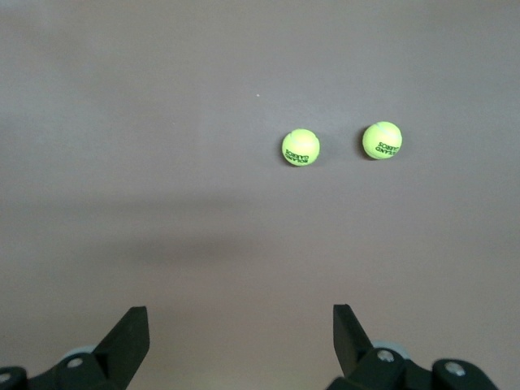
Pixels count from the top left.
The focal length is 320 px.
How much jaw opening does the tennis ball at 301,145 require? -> 6.7 centimetres
